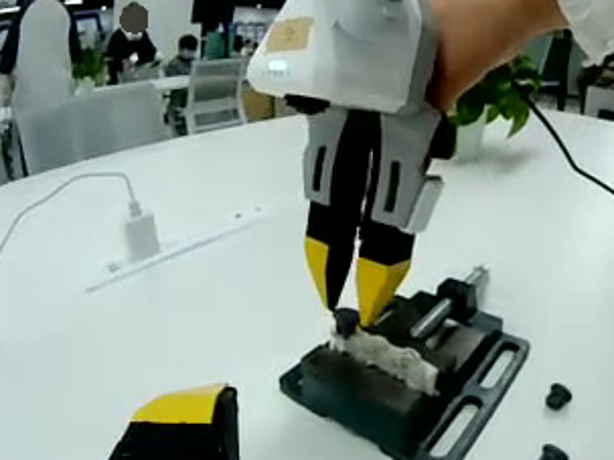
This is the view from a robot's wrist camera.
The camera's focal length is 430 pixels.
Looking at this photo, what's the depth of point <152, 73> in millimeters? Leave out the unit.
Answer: 3911
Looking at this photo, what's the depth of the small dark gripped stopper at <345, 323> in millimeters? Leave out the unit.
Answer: 264
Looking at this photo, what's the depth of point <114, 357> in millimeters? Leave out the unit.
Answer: 337
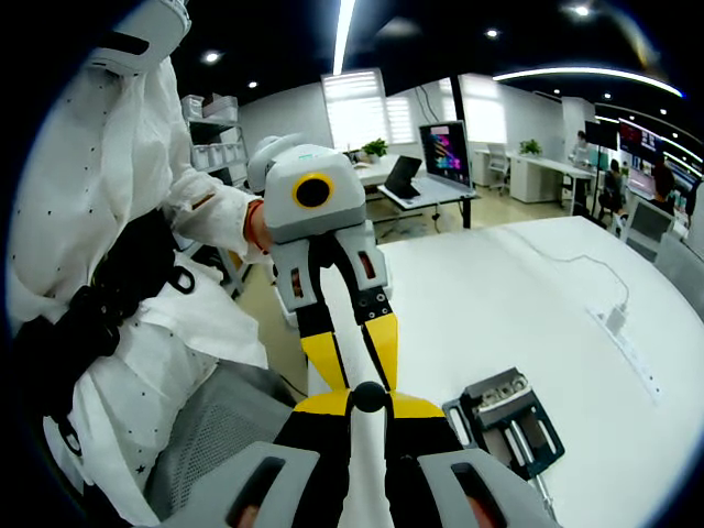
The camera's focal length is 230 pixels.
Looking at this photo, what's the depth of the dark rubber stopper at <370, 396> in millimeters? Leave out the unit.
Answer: 111
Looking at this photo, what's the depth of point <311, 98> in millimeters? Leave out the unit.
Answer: 3162
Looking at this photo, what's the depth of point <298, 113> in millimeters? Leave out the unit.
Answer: 3296
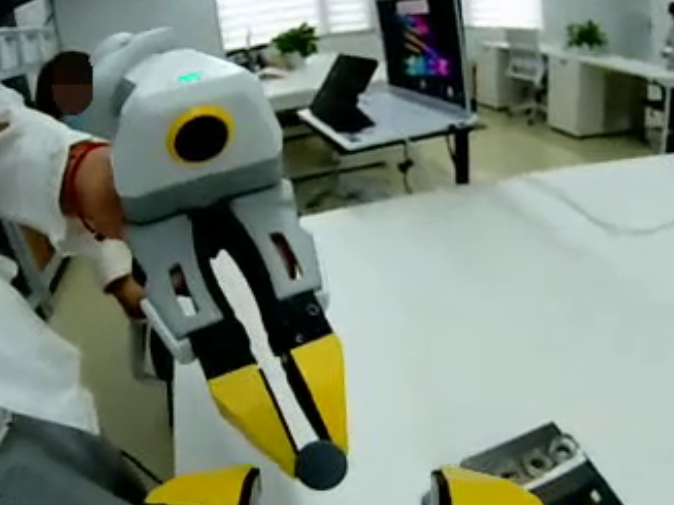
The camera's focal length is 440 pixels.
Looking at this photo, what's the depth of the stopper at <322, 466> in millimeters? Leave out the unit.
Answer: 138
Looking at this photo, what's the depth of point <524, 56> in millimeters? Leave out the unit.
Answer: 3477
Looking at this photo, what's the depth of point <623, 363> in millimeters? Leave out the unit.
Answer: 361
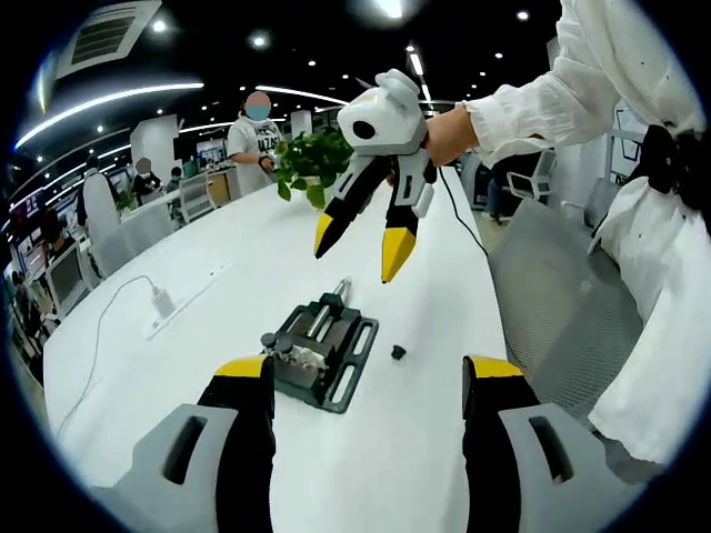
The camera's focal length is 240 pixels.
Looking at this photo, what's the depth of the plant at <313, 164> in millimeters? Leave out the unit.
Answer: 717
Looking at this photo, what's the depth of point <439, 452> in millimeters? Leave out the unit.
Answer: 166
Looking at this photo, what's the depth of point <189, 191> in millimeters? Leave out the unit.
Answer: 2410
